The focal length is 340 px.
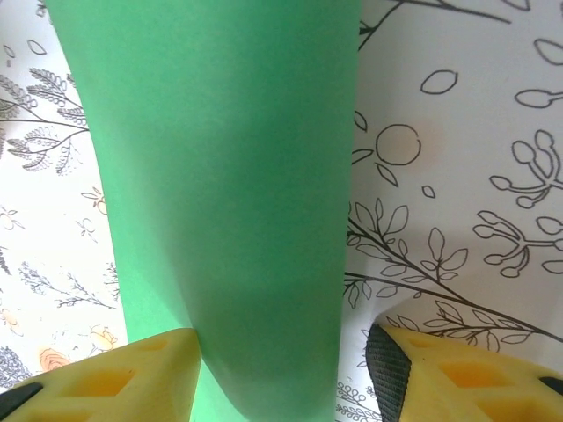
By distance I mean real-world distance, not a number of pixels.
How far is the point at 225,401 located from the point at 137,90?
0.088 metres

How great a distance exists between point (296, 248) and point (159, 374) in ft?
0.119

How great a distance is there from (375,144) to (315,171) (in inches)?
0.65

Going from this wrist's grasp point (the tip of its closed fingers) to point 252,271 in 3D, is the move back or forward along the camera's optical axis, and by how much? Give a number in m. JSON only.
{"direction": "back", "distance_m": 0.018}

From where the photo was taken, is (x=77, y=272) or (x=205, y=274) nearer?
(x=205, y=274)

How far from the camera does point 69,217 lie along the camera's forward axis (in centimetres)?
12.5

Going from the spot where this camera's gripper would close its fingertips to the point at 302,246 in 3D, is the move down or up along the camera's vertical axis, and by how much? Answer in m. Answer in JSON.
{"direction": "up", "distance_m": 0.028}

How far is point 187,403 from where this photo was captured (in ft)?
0.273

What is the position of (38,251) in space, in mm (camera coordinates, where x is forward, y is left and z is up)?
(143, 104, -17)

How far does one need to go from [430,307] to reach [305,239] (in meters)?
0.037

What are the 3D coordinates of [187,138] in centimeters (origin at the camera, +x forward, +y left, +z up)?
(6.7, 1.9, 1.4)

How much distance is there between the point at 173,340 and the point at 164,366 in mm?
11

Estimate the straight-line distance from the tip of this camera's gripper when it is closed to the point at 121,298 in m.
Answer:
0.064

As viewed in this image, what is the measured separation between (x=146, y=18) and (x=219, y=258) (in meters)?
0.049

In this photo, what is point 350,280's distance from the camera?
0.088 metres

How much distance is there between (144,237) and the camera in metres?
0.092

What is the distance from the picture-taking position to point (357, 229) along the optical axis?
3.22 inches

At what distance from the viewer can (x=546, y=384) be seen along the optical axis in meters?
0.060

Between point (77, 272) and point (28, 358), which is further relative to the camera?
point (28, 358)

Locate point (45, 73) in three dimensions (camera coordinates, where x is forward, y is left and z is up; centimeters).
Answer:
(10.3, 7.3, 4.2)

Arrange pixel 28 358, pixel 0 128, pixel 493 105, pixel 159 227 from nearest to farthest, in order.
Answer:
pixel 493 105
pixel 159 227
pixel 0 128
pixel 28 358

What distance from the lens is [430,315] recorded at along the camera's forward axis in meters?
0.083

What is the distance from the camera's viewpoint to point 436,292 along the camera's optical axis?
80 mm

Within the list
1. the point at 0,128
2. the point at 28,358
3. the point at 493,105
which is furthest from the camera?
the point at 28,358

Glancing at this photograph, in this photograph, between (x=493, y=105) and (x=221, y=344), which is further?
(x=221, y=344)

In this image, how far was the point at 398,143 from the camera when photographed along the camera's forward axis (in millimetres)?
71

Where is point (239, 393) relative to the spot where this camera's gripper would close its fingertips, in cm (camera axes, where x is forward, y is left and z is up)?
(0.2, 1.4, -1.5)
